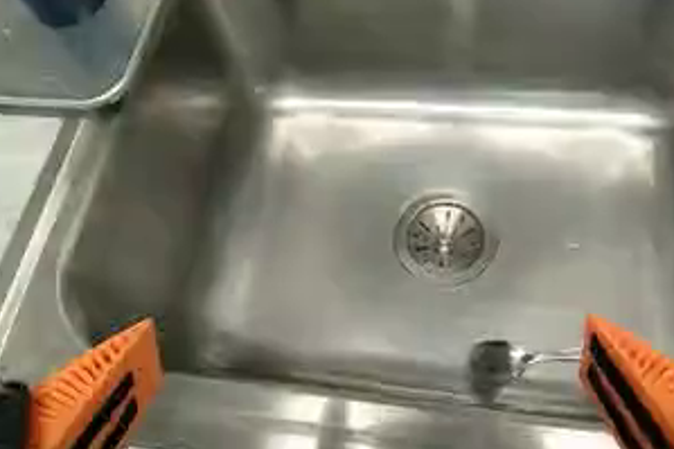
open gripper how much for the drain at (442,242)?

102mm

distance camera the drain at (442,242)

594mm

